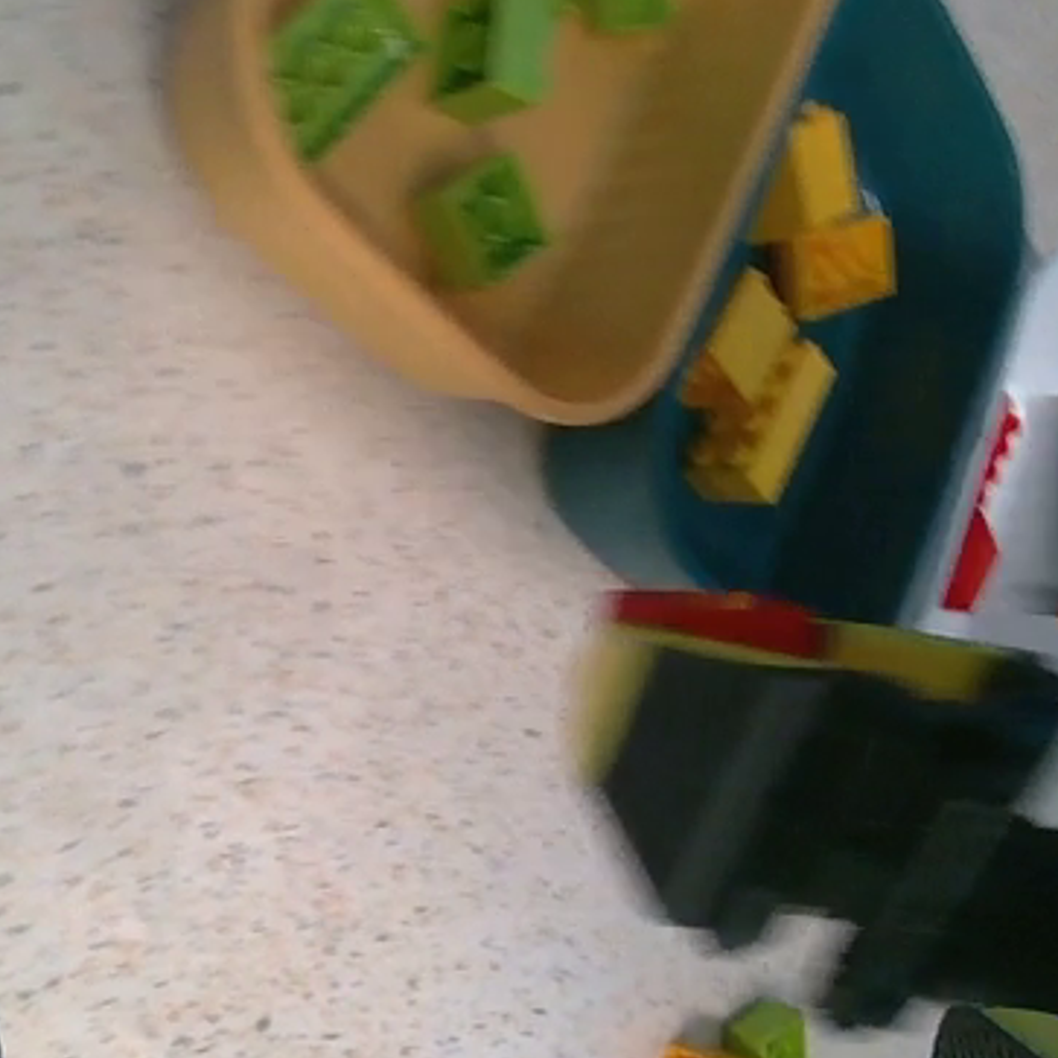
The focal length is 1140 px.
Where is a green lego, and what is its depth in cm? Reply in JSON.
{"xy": [348, 42], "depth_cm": 31.6}
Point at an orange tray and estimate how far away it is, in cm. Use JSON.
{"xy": [654, 135], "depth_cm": 39.0}
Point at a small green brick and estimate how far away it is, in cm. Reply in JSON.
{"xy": [762, 1033], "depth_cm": 50.3}
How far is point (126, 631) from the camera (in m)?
0.312
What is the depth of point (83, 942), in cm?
31.5
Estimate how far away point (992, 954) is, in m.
0.204
